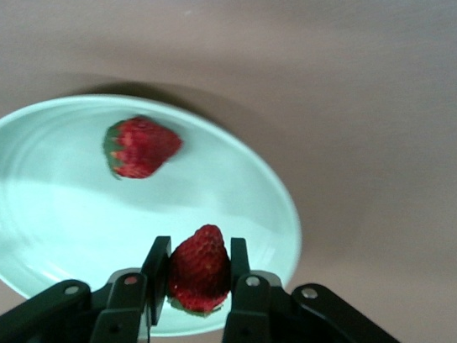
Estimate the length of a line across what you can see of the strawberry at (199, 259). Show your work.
Physical span: about 3.5 cm
Endpoints: (199, 229), (199, 315)
Span in pixels = 315 - 229 = 86 px
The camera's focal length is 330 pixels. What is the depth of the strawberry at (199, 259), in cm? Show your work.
Distance = focal length * physical span / span in pixels = 330 * 3.5 / 86 = 13.4 cm
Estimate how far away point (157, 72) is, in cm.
16.2
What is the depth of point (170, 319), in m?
0.25
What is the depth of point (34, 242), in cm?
21.9
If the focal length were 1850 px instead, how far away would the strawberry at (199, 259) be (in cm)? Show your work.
Distance = focal length * physical span / span in pixels = 1850 * 3.5 / 86 = 75.3 cm
